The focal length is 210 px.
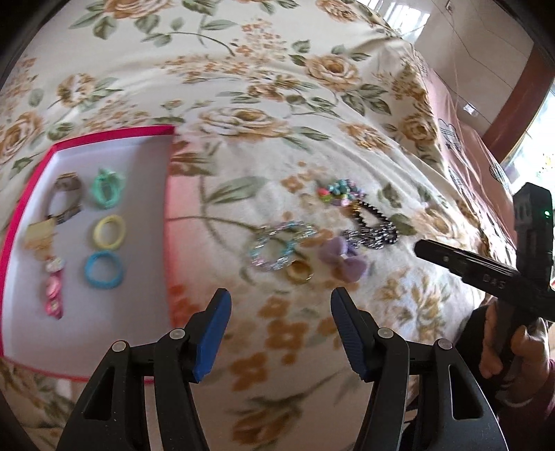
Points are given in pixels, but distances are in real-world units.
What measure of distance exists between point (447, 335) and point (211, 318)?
0.904 feet

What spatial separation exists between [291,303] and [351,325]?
0.090 metres

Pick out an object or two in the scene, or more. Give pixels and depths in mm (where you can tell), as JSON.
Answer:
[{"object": "red tray", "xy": [114, 133], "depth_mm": 198}, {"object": "gold ring", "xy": [299, 272]}, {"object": "purple bow", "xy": [341, 258], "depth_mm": 195}]

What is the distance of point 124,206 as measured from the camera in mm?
176

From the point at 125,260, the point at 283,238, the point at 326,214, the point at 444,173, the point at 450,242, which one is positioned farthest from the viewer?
the point at 444,173

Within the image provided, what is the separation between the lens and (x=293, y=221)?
226 mm

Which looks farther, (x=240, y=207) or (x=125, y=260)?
(x=240, y=207)

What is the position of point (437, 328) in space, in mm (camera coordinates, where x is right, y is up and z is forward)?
(186, -108, 188)

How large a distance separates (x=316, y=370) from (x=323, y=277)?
84 mm

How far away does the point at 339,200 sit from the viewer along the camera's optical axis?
0.259 meters

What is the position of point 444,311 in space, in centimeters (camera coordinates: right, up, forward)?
(20.9, -9.4, 20.4)

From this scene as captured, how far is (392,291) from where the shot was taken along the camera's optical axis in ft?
0.646

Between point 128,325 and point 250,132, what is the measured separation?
0.944ft

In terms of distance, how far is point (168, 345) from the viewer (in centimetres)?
6.5

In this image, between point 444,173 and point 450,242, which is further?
point 444,173

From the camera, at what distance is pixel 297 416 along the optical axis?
116 millimetres

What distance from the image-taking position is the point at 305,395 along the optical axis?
0.126 metres

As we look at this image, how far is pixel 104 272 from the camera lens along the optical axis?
0.446 feet
